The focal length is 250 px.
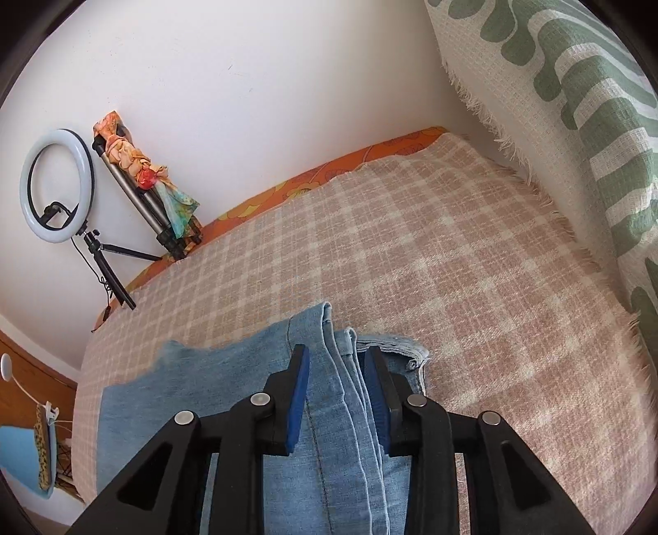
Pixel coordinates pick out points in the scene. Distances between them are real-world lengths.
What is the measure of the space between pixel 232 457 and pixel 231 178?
46.2cm

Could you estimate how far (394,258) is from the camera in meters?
0.236

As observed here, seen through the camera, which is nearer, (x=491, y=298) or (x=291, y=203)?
(x=491, y=298)

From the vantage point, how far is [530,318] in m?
0.150

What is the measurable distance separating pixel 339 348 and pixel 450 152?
1.007ft

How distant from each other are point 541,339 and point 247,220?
0.421 metres

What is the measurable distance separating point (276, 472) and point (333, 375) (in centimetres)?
7.5

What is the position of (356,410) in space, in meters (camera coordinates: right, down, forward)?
(0.014, 0.070, 0.124)

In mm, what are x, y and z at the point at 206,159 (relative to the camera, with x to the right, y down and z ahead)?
(-223, -220, 373)

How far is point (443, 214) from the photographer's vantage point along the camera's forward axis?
0.791 feet

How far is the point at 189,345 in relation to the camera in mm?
286

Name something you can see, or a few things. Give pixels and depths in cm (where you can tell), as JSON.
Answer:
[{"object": "ring light", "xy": [56, 184]}, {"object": "blanket", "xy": [411, 246], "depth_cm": 23.5}, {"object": "jeans", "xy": [329, 432], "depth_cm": 12.2}, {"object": "green-and-white patterned pillow", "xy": [576, 123]}, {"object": "scarf-wrapped tripod", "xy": [144, 176], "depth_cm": 30.3}]

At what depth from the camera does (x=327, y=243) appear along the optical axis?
285 mm

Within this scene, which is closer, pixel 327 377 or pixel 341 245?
pixel 327 377

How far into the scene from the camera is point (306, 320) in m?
0.161

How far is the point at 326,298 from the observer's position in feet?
0.798

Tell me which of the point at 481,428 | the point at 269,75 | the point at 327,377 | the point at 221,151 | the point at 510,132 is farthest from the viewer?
the point at 221,151

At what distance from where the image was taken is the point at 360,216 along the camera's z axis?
290 millimetres
